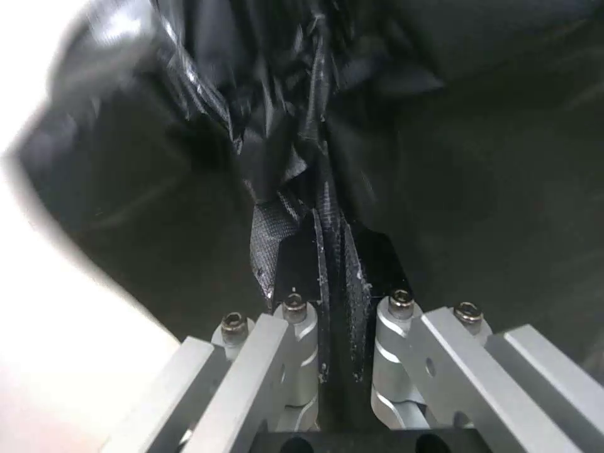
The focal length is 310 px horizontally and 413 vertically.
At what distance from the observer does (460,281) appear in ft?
0.608

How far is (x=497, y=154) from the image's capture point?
0.167 metres

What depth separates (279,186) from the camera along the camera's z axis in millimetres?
134

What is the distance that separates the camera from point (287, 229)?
0.129 m

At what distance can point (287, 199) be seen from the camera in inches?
5.27
